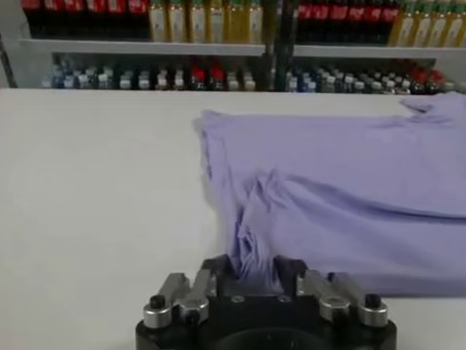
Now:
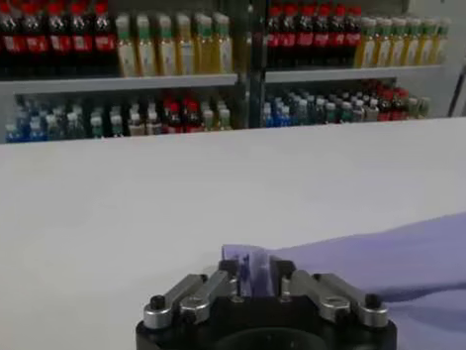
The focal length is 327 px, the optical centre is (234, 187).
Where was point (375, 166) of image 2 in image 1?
[376, 132]
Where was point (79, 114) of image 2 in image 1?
[110, 76]
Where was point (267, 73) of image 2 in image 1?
[296, 46]
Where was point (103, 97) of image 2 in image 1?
[133, 62]
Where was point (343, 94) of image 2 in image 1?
[375, 74]
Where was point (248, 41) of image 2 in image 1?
[279, 11]
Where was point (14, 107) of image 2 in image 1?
[51, 66]
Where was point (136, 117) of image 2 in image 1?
[163, 82]
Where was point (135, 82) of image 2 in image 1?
[163, 47]
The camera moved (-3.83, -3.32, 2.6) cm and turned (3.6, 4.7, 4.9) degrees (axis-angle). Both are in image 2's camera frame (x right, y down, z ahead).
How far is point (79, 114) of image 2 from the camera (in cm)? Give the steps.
In image 1: (110, 76)
Lens distortion: small
With the camera's turn undone = (110, 76) rotated by (-3.6, -4.7, -4.9) degrees = (72, 107)
Disparity in x = 72 - 79 = -7 px, too small to triangulate
Depth ≈ 126.9 cm
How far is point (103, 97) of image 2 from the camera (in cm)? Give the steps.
In image 1: (133, 62)
Lens distortion: small
With the camera's turn undone = (133, 62) rotated by (-3.6, -4.7, -4.9) degrees = (96, 92)
Disparity in x = 96 - 103 = -7 px, too small to triangulate
Depth ≈ 144.0 cm
